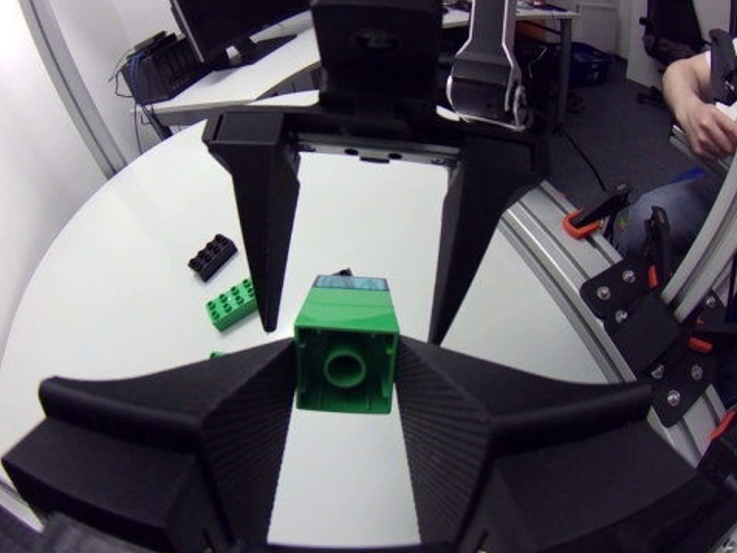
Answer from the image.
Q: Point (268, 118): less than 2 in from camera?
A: no
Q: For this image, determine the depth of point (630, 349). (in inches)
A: 8.8
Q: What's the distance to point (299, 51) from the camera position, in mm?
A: 1036
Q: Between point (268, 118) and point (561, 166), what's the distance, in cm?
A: 178.4
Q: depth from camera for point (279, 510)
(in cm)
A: 24.1
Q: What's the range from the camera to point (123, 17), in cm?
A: 117.9
